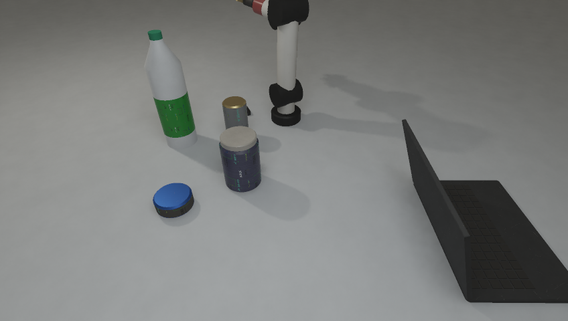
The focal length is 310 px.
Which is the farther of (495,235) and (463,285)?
(495,235)

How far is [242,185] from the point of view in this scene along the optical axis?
736mm

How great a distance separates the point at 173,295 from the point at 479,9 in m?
2.463

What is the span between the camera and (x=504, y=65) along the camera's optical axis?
1.338 metres

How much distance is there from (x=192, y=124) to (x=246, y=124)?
5.99 inches

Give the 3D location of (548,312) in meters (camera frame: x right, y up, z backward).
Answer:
(0.445, -0.256, -0.527)

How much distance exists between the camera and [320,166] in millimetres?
831

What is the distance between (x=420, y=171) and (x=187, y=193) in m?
0.498

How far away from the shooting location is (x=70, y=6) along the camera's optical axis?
7.344ft

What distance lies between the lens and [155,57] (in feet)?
2.439

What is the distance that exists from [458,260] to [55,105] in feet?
4.223

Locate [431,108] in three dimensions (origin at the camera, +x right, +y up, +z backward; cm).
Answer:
(49.8, 17.8, -106.5)

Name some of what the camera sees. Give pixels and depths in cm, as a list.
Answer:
- laptop (495, 237): 63.1 cm
- bottle (169, 93): 78.8 cm
- can (173, 200): 69.0 cm
- jar (240, 158): 68.6 cm

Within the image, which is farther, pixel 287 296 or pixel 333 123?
pixel 333 123

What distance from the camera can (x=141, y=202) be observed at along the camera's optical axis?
73.3 cm

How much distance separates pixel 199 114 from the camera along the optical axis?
1.048 meters

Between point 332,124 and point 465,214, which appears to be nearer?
point 465,214

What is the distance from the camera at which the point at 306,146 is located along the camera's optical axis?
35.49 inches
